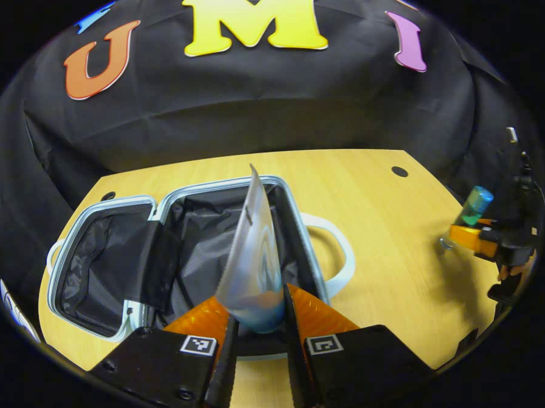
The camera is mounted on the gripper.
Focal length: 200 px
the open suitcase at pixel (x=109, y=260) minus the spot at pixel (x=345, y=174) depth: -8.9 inches
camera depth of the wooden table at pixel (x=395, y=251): 11.3 inches
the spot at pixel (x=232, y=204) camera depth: 13.6 inches
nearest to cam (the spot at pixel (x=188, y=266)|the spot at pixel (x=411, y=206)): the spot at pixel (x=188, y=266)
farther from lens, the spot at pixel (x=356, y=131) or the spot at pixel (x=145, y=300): the spot at pixel (x=356, y=131)
